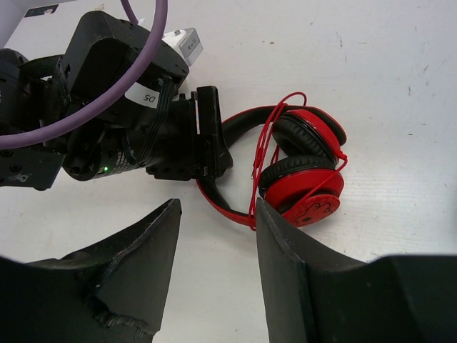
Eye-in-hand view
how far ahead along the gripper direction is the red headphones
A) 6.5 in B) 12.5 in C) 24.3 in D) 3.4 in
D
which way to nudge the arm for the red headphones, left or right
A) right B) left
A
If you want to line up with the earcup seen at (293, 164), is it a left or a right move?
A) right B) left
A
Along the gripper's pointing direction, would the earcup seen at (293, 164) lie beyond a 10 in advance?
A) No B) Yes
A
